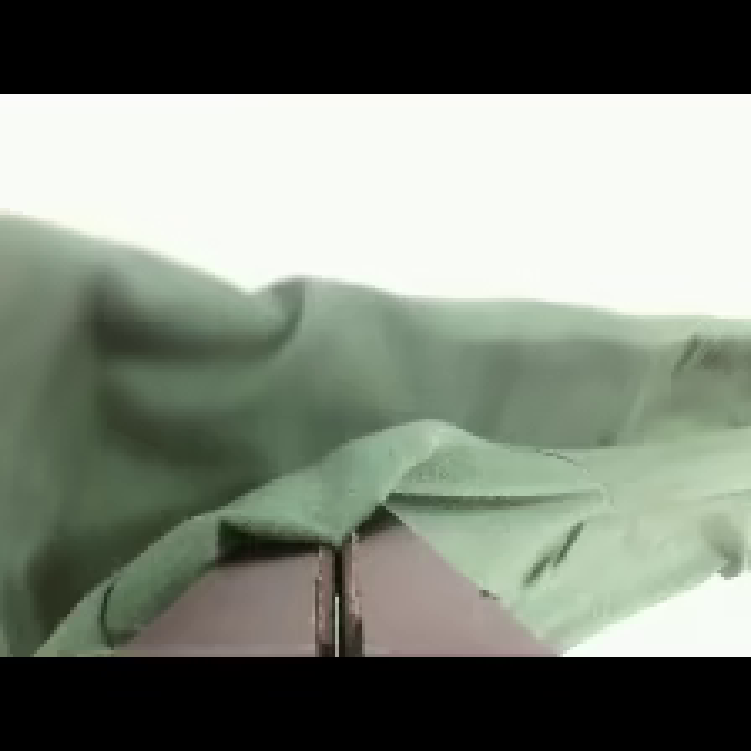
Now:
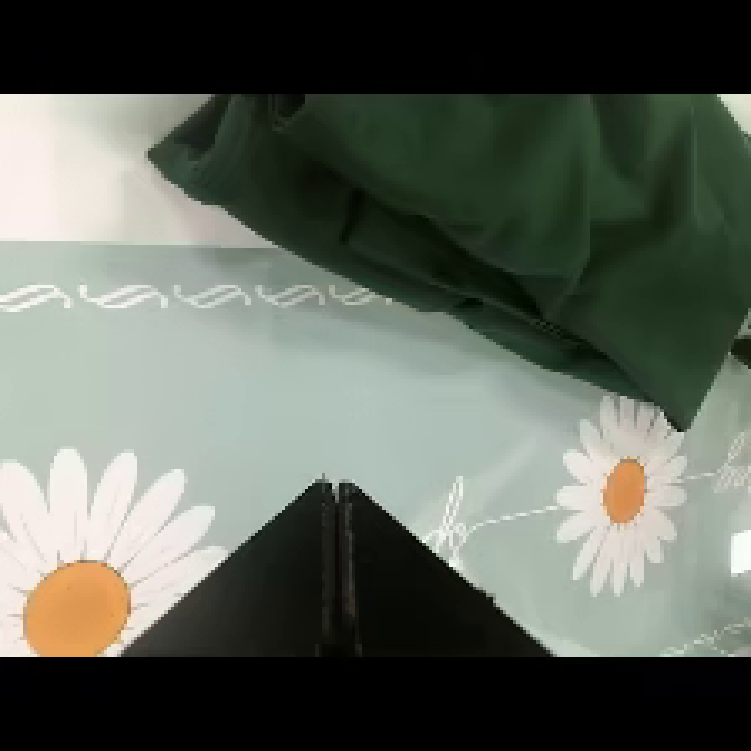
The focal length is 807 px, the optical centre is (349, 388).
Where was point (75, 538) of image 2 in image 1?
out of view
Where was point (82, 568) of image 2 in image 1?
out of view
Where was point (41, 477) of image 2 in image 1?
out of view
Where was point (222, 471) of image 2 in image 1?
out of view
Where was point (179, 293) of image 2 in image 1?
out of view
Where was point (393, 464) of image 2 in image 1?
out of view
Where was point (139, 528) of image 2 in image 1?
out of view
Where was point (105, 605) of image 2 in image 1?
out of view
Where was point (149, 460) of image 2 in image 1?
out of view
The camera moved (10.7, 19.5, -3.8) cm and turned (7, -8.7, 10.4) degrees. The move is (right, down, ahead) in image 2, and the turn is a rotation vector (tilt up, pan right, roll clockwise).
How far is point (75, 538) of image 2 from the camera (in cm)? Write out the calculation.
Same point in image 1: out of view, so can't triangulate
Depth: about 28.4 cm
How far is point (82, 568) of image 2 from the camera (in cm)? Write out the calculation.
Same point in image 1: out of view, so can't triangulate
Depth: about 28.6 cm
